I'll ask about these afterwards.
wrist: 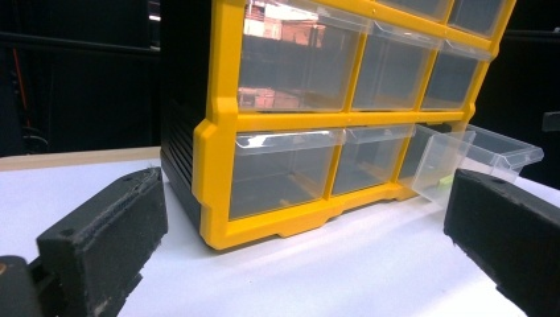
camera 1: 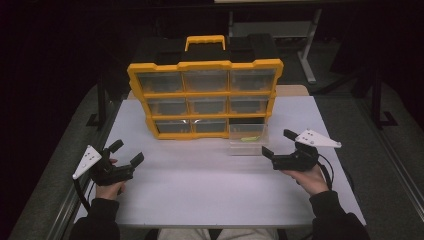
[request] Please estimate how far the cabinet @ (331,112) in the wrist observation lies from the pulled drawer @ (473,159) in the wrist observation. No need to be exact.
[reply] around 17 cm
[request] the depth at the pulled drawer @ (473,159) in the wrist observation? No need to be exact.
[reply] around 30 cm
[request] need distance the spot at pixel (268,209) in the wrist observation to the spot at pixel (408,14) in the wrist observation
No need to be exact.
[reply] around 22 cm
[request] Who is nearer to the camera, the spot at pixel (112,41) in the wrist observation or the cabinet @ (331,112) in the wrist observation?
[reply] the cabinet @ (331,112) in the wrist observation
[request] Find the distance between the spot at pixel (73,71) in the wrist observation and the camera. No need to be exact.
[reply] around 101 cm
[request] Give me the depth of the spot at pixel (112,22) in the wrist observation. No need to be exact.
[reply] around 104 cm
